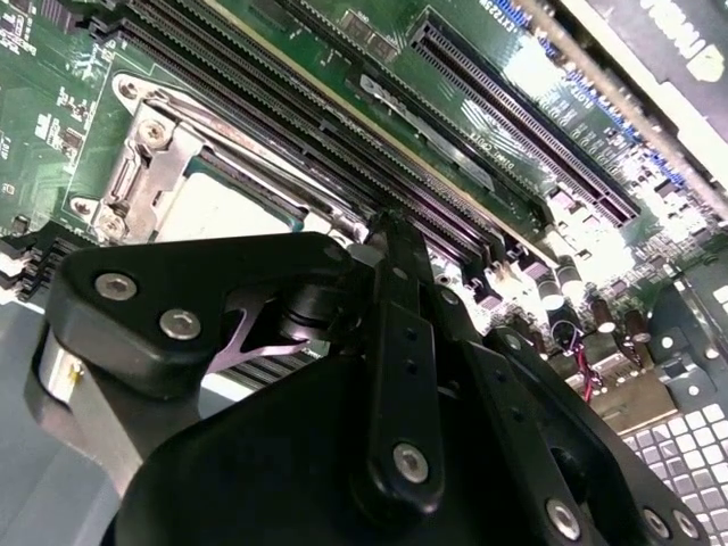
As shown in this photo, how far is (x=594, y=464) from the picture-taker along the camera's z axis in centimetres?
9.2

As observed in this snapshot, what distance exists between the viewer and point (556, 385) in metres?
0.110

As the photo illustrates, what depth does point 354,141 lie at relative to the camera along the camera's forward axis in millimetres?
140

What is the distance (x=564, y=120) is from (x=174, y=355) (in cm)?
12.3

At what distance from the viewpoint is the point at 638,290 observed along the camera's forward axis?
6.86 inches

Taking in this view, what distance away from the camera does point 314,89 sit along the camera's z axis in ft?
0.429

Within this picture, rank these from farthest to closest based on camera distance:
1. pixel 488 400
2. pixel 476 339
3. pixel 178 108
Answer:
pixel 178 108 → pixel 476 339 → pixel 488 400

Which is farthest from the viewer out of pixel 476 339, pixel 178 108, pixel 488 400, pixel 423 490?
pixel 178 108

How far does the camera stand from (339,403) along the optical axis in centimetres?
7.8

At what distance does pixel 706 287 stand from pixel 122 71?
206 millimetres

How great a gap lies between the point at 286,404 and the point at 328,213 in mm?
97

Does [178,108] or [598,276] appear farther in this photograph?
[598,276]

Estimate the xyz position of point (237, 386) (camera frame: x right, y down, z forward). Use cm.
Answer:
(-6.5, 6.1, 23.5)

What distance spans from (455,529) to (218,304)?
0.054m

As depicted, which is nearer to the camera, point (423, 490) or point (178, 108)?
point (423, 490)

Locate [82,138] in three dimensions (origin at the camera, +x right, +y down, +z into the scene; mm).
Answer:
(-94, -44, 150)

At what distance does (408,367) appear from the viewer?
8.5cm

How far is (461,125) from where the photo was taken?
0.137m

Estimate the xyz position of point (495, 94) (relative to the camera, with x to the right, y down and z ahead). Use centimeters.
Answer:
(3.5, -4.7, 12.0)

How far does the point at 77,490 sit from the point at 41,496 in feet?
0.038

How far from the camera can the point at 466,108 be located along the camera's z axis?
0.438 ft

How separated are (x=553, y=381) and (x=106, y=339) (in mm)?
98

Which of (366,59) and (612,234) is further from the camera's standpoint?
(612,234)
